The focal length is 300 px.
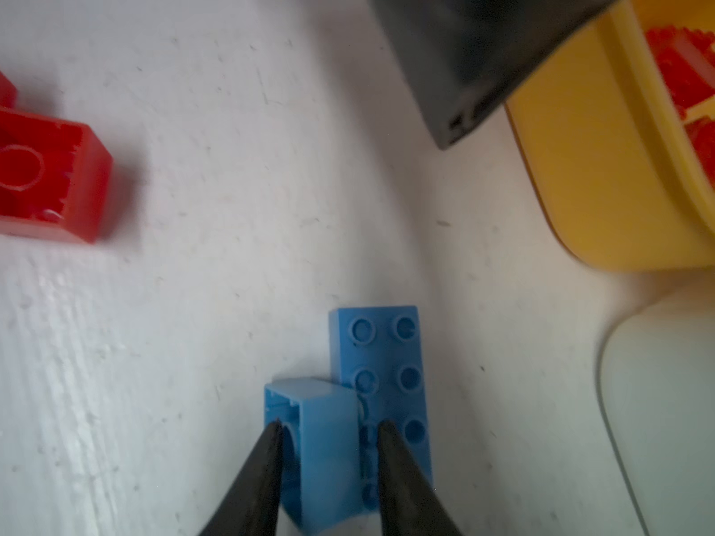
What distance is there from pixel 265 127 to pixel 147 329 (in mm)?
91

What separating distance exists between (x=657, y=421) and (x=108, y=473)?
21.9 centimetres

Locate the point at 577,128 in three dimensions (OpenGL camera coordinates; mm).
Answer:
(101, 61, -149)

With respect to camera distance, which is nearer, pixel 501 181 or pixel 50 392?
pixel 50 392

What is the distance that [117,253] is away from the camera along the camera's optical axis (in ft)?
0.33

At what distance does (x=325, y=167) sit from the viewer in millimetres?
138

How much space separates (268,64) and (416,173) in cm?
8.6

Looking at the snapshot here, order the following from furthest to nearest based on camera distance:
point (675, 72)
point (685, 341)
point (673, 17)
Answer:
point (673, 17) > point (675, 72) > point (685, 341)

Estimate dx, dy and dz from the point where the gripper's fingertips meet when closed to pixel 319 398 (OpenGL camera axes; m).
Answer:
(-0.002, 0.013, 0.007)

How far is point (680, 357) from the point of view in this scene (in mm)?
142

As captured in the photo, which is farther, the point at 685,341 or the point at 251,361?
the point at 685,341

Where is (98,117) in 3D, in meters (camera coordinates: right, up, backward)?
(-0.100, 0.054, -0.106)

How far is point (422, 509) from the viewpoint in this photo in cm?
6.3

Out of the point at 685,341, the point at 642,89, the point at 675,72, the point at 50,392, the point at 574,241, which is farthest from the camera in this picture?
the point at 675,72

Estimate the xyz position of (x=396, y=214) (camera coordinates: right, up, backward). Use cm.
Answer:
(1.8, 2.4, -14.8)

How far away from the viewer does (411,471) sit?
0.07 meters

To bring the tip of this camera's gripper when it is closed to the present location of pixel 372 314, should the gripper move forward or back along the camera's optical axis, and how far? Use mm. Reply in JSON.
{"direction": "forward", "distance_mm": 21}

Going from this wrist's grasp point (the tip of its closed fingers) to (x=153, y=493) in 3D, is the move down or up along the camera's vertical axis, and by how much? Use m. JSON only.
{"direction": "down", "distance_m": 0.021}

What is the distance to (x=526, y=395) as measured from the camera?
0.16 meters

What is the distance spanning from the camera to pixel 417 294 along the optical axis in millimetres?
145

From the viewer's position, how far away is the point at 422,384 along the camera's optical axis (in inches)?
4.47

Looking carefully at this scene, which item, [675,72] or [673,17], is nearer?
[675,72]

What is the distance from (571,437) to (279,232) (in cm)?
17.3

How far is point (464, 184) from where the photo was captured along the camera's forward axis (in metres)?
0.17

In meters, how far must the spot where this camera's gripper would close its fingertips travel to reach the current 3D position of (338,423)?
0.01

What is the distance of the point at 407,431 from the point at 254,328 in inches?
2.64

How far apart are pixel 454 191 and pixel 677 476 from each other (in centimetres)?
14.9
